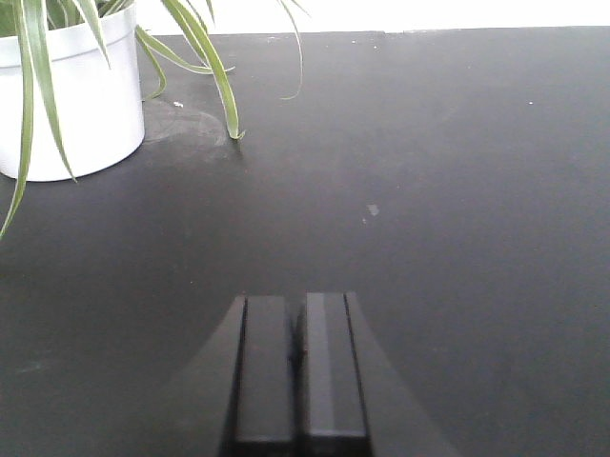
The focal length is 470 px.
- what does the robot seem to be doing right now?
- No clear task is visible; the gripper is just held over a mostly empty surface.
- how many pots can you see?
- just one
- If you measured from the camera, would the black benchtop at (429, 190) or pixel (330, 317) be closer?
- pixel (330, 317)
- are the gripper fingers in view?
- Yes, they're at the bottom of the frame.
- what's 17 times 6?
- 17 times 6 is 102.
